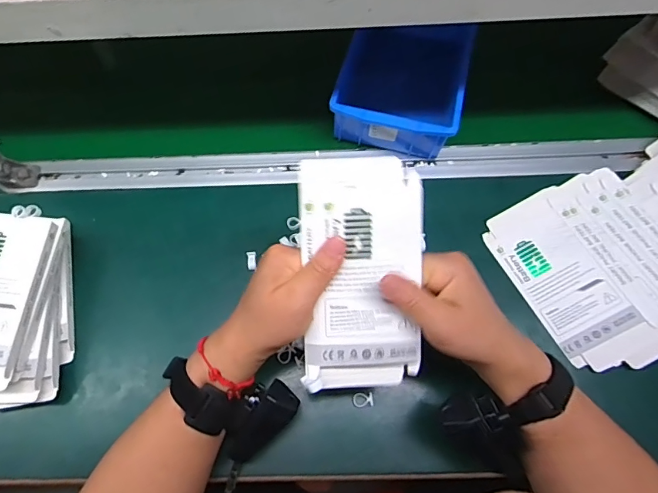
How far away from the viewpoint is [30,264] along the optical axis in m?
0.379

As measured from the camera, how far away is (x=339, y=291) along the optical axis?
331mm

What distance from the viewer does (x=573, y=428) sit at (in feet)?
1.124

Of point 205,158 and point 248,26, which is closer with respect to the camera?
point 248,26

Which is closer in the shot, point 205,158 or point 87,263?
point 87,263

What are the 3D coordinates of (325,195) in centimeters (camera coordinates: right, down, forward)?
(-0.3, -3.7, 32.1)

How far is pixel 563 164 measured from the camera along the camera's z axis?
536mm

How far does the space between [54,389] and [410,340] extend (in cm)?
32.5

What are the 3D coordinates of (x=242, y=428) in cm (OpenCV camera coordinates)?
(-7.1, 15.0, 36.2)

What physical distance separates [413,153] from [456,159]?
0.175 feet

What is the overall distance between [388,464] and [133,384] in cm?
25.0

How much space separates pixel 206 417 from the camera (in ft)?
1.086

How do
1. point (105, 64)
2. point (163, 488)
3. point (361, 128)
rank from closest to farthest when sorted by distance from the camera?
point (163, 488) → point (361, 128) → point (105, 64)

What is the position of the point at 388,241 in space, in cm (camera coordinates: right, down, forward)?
(4.2, -0.4, 32.9)

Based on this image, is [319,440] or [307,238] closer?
[307,238]

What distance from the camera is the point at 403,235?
33.1 centimetres

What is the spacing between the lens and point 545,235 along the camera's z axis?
18.58 inches

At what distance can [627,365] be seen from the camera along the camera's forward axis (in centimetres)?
43.8

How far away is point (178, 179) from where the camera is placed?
496 millimetres

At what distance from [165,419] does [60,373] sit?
151 mm

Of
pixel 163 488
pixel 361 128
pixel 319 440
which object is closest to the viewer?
pixel 163 488

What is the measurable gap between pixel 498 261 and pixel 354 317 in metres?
0.212
